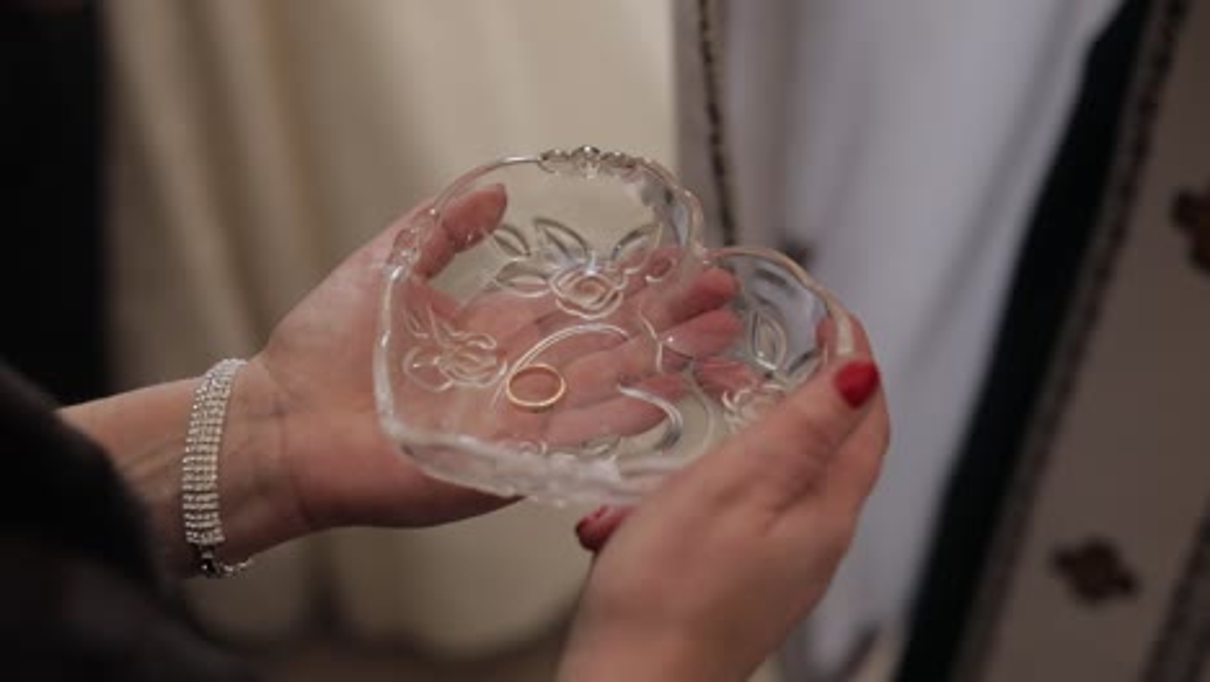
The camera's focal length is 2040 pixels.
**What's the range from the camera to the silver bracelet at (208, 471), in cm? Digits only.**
58.0

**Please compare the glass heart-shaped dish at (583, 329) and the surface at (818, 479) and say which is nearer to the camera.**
surface at (818, 479)

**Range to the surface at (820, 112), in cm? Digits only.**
67.7

